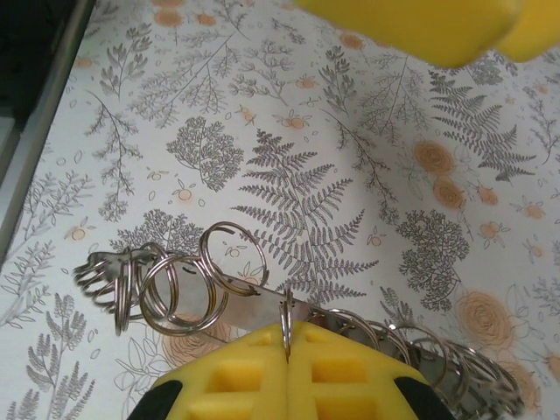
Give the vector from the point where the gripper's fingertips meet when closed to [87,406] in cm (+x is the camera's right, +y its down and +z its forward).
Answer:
(-10.0, 6.4, 7.8)

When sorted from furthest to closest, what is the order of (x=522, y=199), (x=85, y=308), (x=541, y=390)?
(x=522, y=199) > (x=541, y=390) > (x=85, y=308)

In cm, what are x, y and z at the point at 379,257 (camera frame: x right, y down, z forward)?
(7.0, 3.5, 24.8)

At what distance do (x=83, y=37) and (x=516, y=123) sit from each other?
45.0cm

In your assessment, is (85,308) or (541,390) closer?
(85,308)

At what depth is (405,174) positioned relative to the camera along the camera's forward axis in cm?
29.7

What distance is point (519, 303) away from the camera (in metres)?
0.25

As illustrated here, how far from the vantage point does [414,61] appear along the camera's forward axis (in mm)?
396

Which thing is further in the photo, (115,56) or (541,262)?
(115,56)

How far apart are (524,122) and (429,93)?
111mm

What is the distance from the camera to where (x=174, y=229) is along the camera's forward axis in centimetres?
23.1

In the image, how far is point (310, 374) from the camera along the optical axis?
0.215 feet

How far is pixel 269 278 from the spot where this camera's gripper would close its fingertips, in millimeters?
132

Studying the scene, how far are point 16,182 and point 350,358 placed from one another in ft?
0.84

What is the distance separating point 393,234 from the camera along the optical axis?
261 mm

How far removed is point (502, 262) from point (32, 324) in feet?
1.05

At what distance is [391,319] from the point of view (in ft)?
0.74

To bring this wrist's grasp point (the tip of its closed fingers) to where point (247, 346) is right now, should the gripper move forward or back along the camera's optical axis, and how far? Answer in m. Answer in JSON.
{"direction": "back", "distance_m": 0.017}

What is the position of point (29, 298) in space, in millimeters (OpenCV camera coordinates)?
(-144, 51, 192)

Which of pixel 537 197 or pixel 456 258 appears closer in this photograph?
pixel 456 258

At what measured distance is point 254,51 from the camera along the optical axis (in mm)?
351

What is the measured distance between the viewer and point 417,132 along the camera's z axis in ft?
1.08

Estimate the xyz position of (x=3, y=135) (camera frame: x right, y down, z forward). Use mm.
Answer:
(-203, -54, 245)

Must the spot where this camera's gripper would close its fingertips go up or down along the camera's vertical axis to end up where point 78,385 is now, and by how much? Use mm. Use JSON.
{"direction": "down", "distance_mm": 56}

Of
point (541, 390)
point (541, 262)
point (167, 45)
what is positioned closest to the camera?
point (541, 390)

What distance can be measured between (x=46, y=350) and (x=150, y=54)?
0.26 metres

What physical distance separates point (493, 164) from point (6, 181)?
1.321ft
